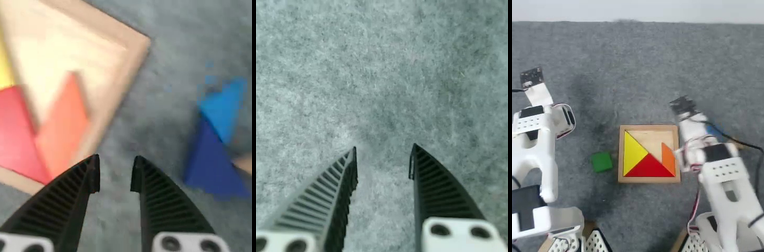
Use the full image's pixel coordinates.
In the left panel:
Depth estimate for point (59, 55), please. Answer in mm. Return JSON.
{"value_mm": 150}

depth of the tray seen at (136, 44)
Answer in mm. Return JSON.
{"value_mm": 148}

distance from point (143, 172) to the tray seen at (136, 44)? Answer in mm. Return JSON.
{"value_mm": 80}

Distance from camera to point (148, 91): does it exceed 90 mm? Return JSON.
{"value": true}

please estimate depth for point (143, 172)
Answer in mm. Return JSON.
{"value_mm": 114}

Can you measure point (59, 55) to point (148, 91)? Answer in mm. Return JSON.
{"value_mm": 62}

